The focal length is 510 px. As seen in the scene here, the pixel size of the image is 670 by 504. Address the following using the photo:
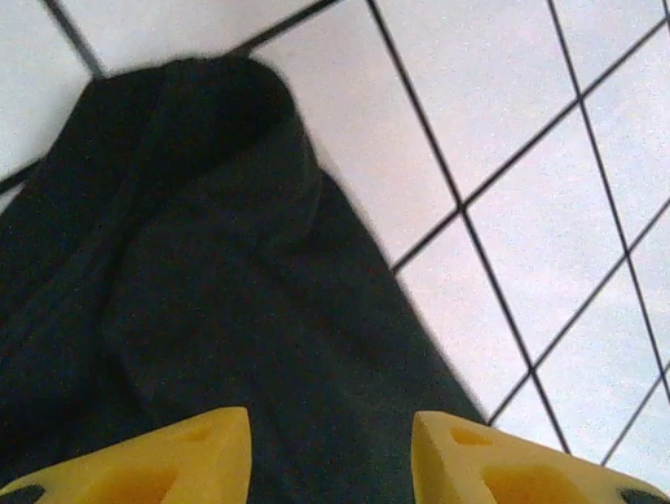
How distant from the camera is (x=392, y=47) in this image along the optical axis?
0.644 feet

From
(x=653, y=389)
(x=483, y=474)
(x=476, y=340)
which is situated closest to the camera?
(x=483, y=474)

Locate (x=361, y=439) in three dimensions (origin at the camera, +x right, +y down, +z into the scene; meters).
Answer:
(0.010, 0.070, 0.193)

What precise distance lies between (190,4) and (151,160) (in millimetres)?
50

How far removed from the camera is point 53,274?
5.43 inches

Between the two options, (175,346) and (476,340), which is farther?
(476,340)

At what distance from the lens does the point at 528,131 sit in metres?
0.244

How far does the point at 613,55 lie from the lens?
0.276 meters

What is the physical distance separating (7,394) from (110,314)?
0.033 m

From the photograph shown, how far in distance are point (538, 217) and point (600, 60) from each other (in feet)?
0.308

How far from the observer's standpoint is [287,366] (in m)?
0.176

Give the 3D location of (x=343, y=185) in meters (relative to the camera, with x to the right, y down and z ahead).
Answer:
(0.003, -0.024, 0.190)

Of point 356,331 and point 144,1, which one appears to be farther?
point 356,331

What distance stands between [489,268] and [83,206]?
0.173 meters

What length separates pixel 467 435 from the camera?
0.263 ft

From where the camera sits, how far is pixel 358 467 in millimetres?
194

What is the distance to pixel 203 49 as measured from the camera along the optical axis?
0.157 m

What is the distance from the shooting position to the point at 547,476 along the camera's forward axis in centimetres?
7.1

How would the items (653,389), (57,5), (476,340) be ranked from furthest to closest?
1. (653,389)
2. (476,340)
3. (57,5)

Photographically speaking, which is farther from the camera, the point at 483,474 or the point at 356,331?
the point at 356,331

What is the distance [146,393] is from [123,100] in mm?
85

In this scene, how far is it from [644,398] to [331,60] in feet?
0.974

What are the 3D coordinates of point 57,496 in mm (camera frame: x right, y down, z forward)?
(-34, 30, 61)
